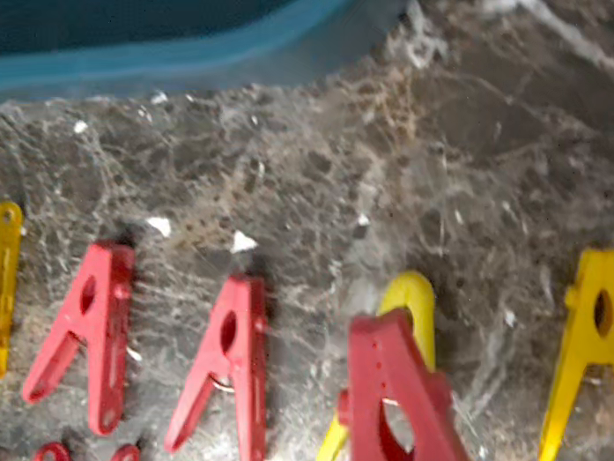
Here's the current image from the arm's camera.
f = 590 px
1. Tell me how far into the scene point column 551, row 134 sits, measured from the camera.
16.2 cm
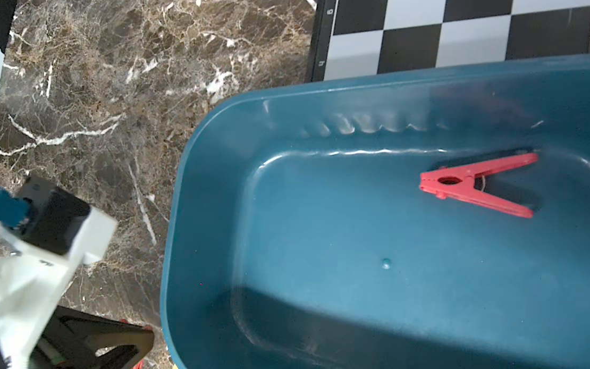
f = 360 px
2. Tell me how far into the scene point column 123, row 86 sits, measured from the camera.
36.7 cm
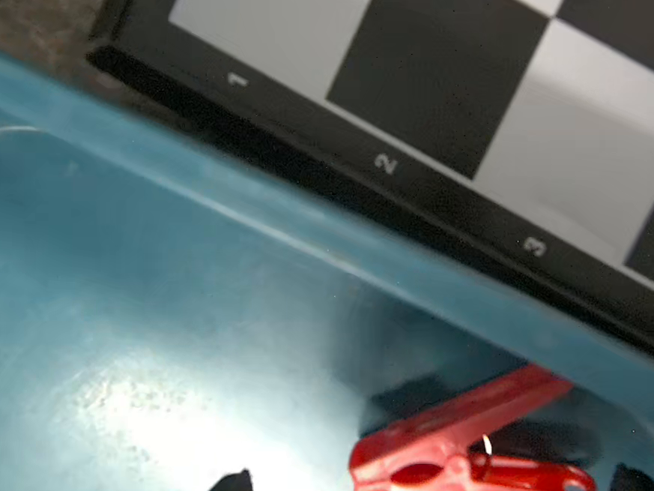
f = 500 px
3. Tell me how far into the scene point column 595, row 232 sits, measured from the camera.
8.7 cm
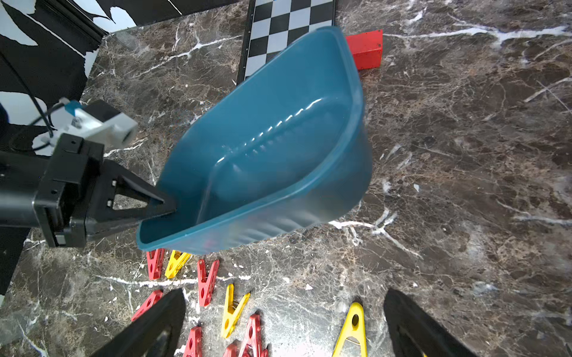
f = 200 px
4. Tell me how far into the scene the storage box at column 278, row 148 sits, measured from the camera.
24.5 cm
